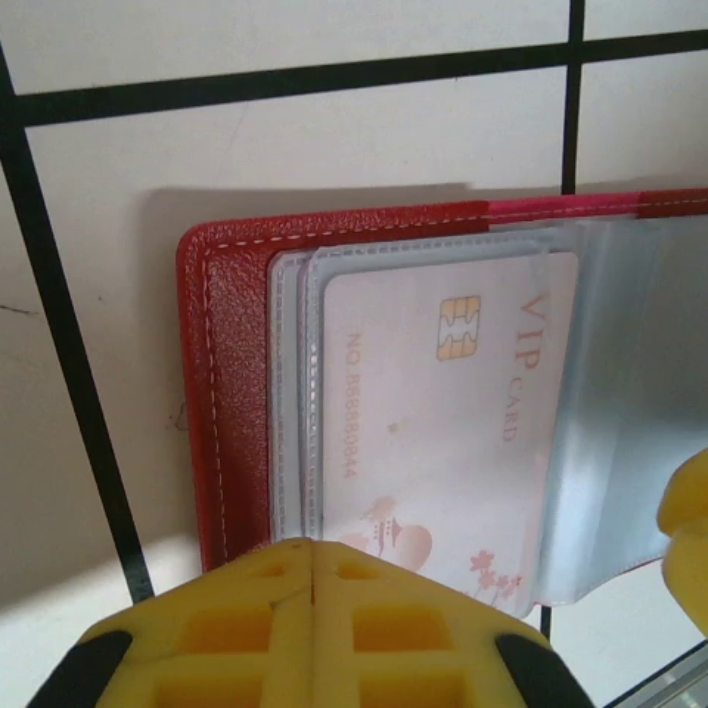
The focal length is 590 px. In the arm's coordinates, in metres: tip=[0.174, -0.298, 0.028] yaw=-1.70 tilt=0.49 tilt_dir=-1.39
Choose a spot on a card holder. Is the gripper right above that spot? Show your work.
Card holder: at (223, 398)
Spot straight below the gripper: (282, 535)
Error right in the image: about -0.009 m
Error up in the image: about 0.027 m
Image right, in the arm's axes = (cos(yaw), sin(yaw)) = (cos(-1.70), sin(-1.70)) = (-0.129, -0.992)
Image up, in the arm's axes = (-sin(yaw), cos(yaw)) = (0.992, -0.129)
Move = error right * image right + error up * image up = -0.009 * (-0.129, -0.992) + 0.027 * (0.992, -0.129) = (0.028, 0.005) m
New position = tip + move = (0.174, -0.298) + (0.028, 0.005) = (0.202, -0.293) m
Distance to move = sqrt(0.028^2 + 0.005^2) = 0.028 m
Lined up (within 0.02 m)? 0.028 >= 0.02, so no
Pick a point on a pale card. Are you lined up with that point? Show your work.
Pale card: at (437, 428)
Spot straight below the gripper: (282, 535)
Error right in the image: about 0.030 m
Error up in the image: about 0.016 m
Image right, in the arm's axes = (cos(yaw), sin(yaw)) = (cos(-1.70), sin(-1.70)) = (-0.129, -0.992)
Image up, in the arm's axes = (-sin(yaw), cos(yaw)) = (0.992, -0.129)
Move = error right * image right + error up * image up = 0.030 * (-0.129, -0.992) + 0.016 * (0.992, -0.129) = (0.012, -0.032) m
New position = tip + move = (0.174, -0.298) + (0.012, -0.032) = (0.186, -0.330) m
Distance to move = sqrt(0.012^2 + (-0.032)^2) = 0.034 m
Lined up (within 0.02 m)? 0.034 >= 0.02, so no
